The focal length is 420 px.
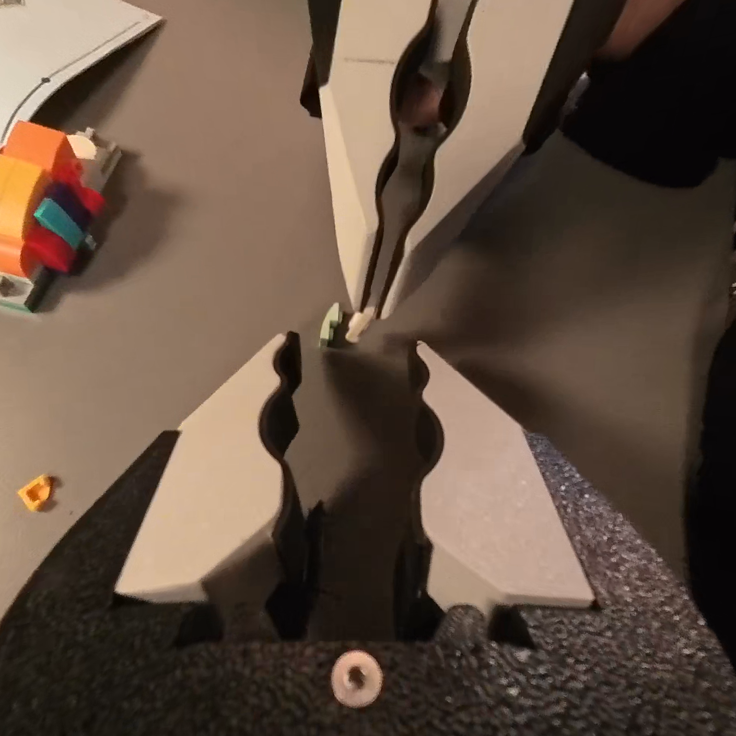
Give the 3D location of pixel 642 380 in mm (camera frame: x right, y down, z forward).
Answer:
(120, 6, 190)

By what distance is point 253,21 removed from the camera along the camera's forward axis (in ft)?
0.755

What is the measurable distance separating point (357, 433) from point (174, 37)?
0.714 ft

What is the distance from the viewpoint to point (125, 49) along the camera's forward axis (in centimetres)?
20.5

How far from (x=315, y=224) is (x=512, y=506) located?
15.0 centimetres

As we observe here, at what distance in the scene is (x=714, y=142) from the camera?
0.844ft

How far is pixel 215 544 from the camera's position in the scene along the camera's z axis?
0.067 meters

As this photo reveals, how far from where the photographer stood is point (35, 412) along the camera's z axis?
0.443 ft

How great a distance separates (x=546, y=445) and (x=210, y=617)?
72 millimetres

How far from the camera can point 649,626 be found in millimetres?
59

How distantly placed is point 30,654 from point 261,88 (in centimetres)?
23.8

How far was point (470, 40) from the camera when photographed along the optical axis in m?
0.123

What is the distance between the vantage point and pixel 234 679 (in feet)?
0.154

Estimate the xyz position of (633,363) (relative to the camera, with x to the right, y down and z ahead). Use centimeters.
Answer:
(11.8, -0.1, 19.3)

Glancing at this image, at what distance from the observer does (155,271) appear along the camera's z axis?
164mm

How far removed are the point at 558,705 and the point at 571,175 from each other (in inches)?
9.80

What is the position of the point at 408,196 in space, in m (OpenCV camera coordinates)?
(0.018, -0.080, 0.204)
